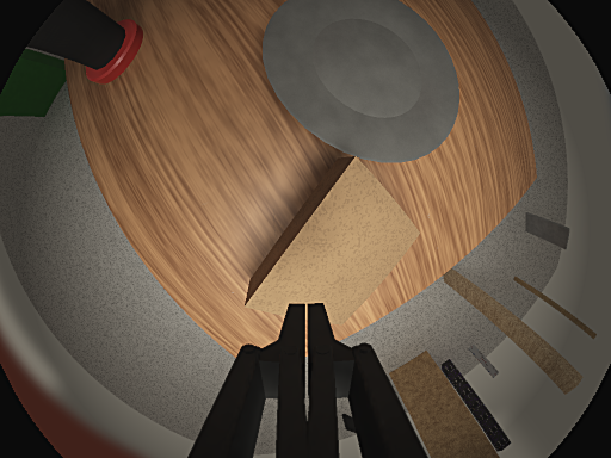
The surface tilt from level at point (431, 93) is 20°.
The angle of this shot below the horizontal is 71°.
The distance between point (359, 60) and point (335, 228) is 0.176 m.
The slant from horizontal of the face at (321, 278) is 20°.
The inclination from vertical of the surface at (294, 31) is 69°.
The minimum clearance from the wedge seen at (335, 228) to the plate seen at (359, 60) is 0.004 m.
